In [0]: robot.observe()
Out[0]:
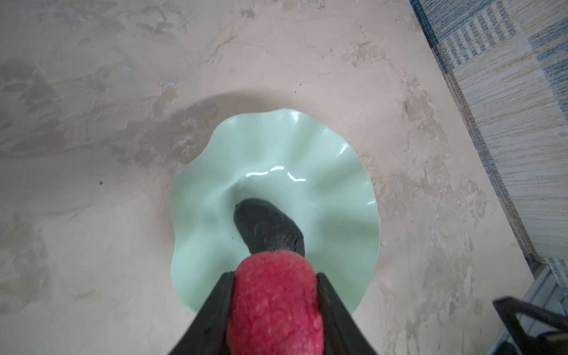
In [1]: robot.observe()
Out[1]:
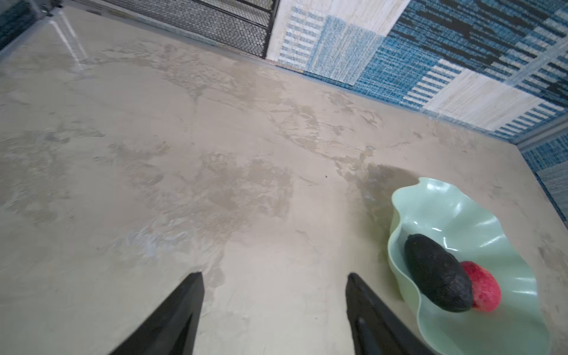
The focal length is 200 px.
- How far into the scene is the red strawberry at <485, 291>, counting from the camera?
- 25.9 centimetres
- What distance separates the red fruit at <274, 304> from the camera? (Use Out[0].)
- 7.6 centimetres
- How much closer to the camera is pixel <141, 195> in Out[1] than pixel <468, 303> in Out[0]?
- 9.1 centimetres
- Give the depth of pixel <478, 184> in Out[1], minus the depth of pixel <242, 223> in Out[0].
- 23.7 centimetres
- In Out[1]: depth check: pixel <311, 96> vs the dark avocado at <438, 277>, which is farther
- pixel <311, 96>
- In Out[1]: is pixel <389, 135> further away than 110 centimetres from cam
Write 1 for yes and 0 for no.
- 0
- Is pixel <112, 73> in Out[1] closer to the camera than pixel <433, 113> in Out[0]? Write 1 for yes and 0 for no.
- 1
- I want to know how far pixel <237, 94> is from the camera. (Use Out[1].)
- 36.8 centimetres
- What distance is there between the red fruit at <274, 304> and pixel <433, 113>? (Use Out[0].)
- 46.9 centimetres
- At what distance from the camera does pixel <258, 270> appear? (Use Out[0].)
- 8.6 centimetres
